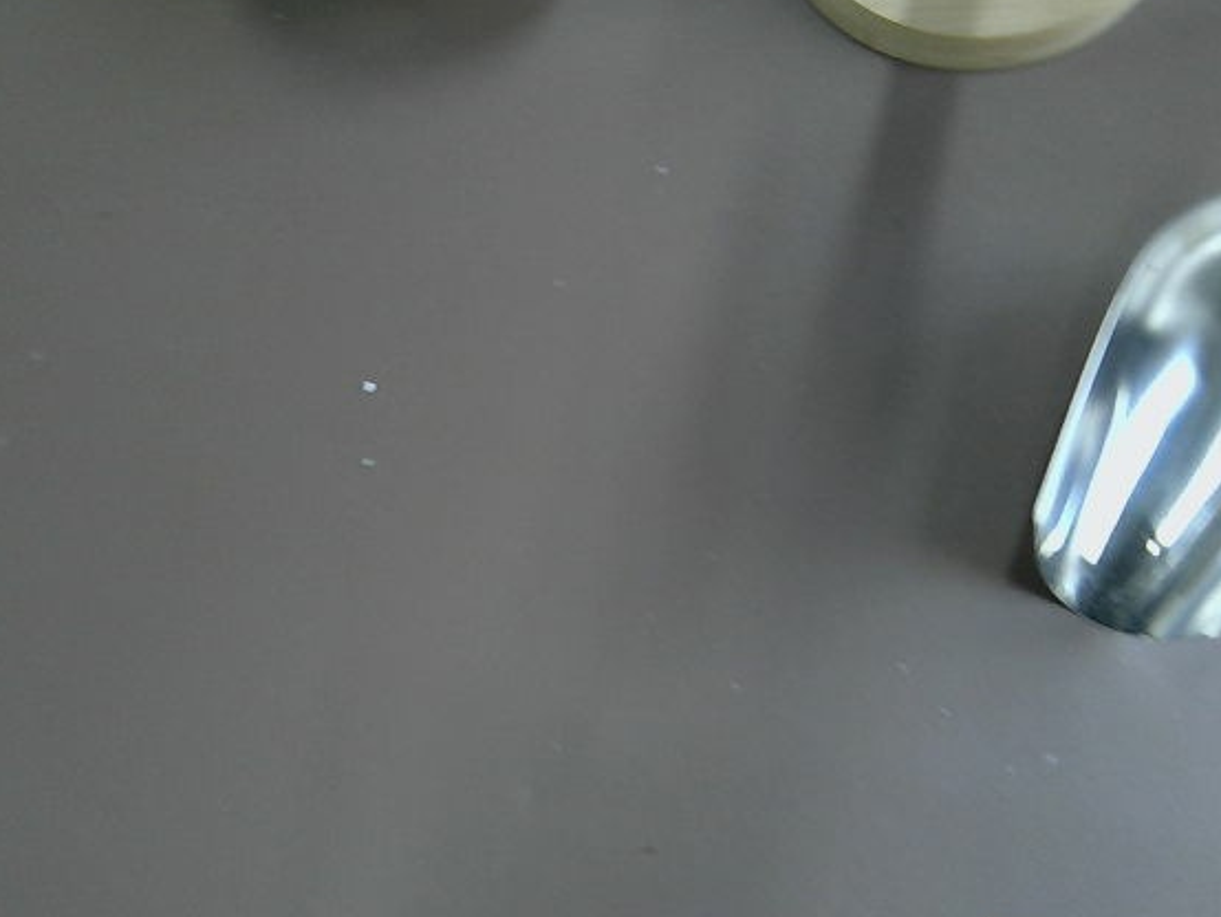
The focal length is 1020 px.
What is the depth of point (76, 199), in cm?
38.8
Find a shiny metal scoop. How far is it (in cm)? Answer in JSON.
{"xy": [1204, 468], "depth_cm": 31.7}
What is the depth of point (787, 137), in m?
0.374
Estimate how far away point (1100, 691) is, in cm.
32.5
